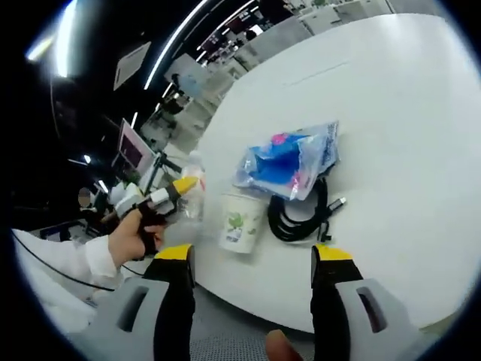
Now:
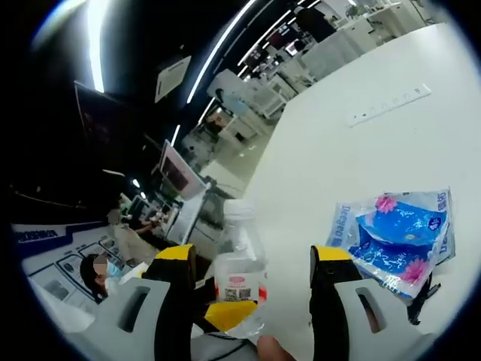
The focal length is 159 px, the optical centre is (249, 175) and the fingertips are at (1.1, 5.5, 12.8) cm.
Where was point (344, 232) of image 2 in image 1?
[246, 163]
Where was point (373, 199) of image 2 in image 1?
[270, 137]
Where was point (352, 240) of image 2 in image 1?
[250, 166]
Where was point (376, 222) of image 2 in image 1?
[270, 151]
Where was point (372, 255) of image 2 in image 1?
[266, 175]
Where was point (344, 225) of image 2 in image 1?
[247, 158]
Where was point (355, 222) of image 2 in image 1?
[252, 153]
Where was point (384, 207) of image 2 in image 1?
[278, 141]
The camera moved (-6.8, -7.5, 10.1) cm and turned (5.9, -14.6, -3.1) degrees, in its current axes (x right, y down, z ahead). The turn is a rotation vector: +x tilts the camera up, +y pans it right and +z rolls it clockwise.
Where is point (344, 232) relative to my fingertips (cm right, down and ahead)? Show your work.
Same point in image 1: (246, 163)
Lens distortion: too large to triangulate
Estimated depth ≈ 21.3 cm
Right of the camera ≈ 15.4 cm
Down from the camera ≈ 9.2 cm
Offset = (right, down, depth) − fingertips = (15.4, 9.2, 21.3) − (1.1, 5.5, 12.8) = (14.3, 3.7, 8.5) cm
Between the fingers? no
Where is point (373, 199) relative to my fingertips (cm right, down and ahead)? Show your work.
Same point in image 1: (270, 137)
Lens distortion: too large to triangulate
Estimated depth ≈ 21.0 cm
Right of the camera ≈ 21.2 cm
Down from the camera ≈ 4.1 cm
Offset = (right, down, depth) − fingertips = (21.2, 4.1, 21.0) − (1.1, 5.5, 12.8) = (20.1, -1.4, 8.2) cm
Between the fingers? no
